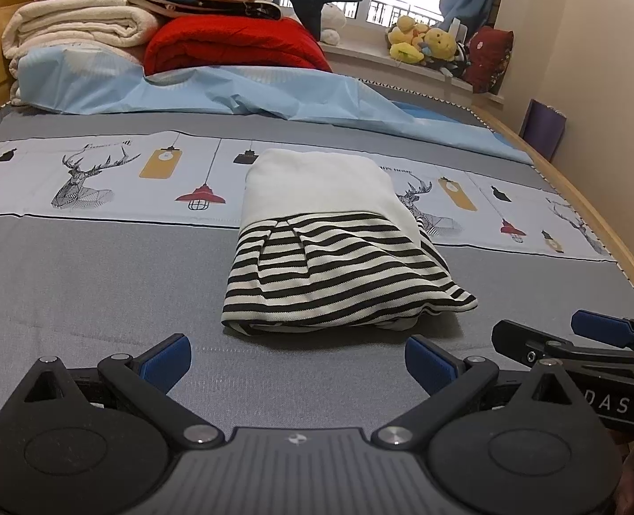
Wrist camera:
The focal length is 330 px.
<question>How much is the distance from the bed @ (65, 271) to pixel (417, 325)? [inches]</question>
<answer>17.7</answer>
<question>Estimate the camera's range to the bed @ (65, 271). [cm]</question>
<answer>33.1</answer>
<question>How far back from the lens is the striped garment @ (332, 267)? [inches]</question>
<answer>12.7</answer>
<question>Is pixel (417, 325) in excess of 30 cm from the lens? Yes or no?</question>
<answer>yes</answer>
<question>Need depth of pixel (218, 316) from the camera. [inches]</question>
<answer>13.4</answer>
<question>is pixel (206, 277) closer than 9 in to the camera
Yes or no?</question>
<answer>no</answer>
